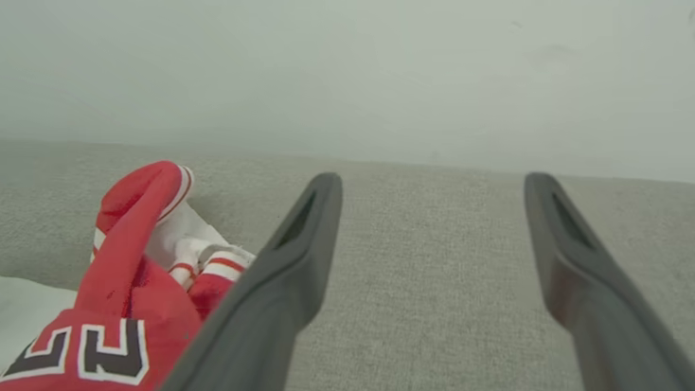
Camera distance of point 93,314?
8.2 inches
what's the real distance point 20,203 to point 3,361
7.2 inches
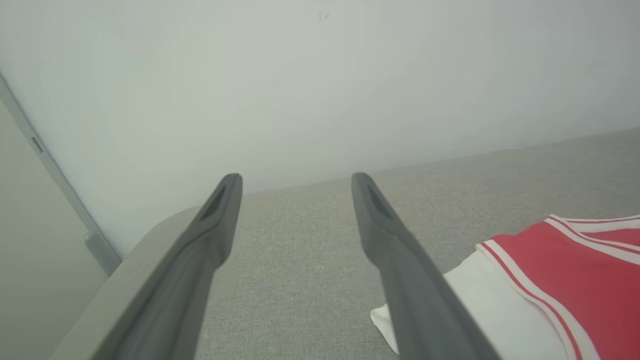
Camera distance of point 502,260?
10.4 inches
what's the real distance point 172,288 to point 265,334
8.6 inches
